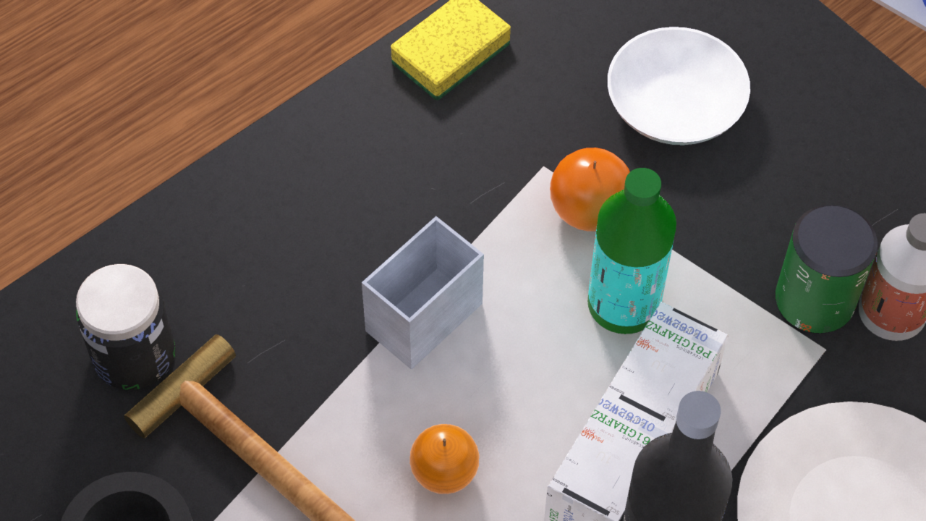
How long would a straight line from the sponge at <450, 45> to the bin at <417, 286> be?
0.3 meters
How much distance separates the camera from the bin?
1.7 meters
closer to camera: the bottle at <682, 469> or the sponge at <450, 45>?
The bottle
